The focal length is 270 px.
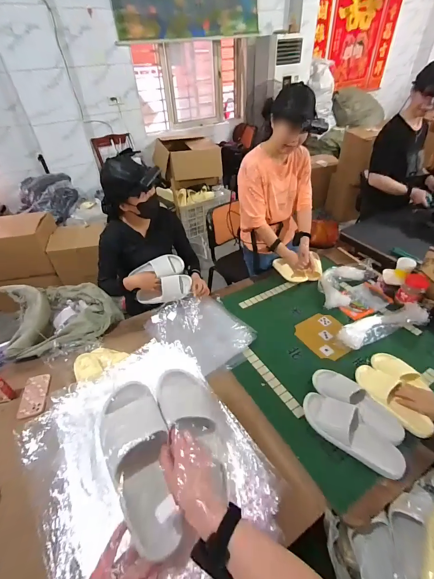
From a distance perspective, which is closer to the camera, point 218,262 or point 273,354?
point 273,354

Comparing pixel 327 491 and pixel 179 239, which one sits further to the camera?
pixel 179 239

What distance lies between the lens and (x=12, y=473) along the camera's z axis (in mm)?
883

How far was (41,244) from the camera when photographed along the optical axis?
2.07 metres

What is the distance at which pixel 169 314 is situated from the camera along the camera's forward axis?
1.19 meters

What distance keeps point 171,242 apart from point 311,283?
0.77 m

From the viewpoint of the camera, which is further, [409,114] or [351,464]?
[409,114]

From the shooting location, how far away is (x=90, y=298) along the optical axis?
1.31 m

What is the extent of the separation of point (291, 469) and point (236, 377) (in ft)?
1.11

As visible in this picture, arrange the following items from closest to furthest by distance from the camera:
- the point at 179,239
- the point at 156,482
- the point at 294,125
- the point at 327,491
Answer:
the point at 156,482, the point at 327,491, the point at 294,125, the point at 179,239

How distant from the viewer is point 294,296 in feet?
4.58

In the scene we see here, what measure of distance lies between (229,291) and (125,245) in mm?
581

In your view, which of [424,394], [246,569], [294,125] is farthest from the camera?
[294,125]

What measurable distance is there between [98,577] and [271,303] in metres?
1.15

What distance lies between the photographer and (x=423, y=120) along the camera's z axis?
1.75 m

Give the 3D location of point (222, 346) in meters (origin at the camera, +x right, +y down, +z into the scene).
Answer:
(0.021, 0.233, 1.119)

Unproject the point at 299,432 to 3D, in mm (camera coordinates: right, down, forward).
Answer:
(259, 450, 857)

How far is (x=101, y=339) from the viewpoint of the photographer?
1.19 m

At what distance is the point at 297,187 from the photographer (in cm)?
143.5

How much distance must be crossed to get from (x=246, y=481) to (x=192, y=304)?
794 millimetres

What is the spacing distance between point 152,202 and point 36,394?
89.4 cm

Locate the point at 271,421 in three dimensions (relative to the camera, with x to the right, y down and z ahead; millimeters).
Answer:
(181, 437, 903)

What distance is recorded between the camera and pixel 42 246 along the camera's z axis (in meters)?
2.10
